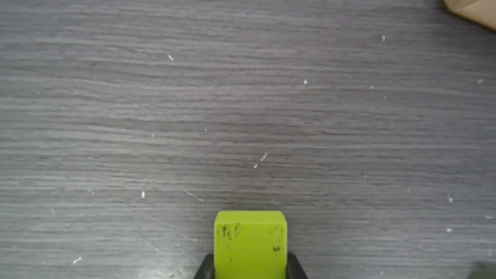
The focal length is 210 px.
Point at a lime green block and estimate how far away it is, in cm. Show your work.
Location: (250, 233)
Edge pixels: (214, 270), (285, 270)
Size in pixels = 285 - 214 = 71 px
True size ~ 2.8 cm
Depth = focal length * true size / size in pixels = 210 * 2.8 / 71 = 8.3 cm
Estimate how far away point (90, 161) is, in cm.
9.9
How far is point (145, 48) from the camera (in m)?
0.10
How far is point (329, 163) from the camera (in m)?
0.10
